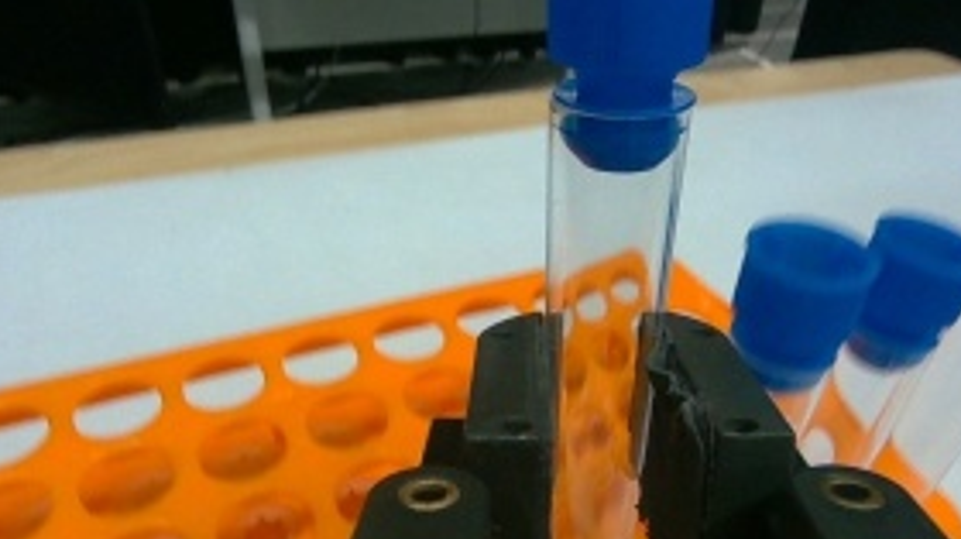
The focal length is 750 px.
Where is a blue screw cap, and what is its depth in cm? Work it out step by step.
Location: (804, 276)
Edge pixels: (739, 283), (850, 329)
Size in the image = sqrt((850 - 739)^2 + (329 - 283)^2) = 120 px
Physical size: about 1.5 cm
Distance from the camera = focal length * physical size / size in the image = 750 * 1.5 / 120 = 9.4 cm
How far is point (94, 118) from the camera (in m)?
1.584
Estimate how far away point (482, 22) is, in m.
1.739
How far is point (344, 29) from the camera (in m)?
1.624
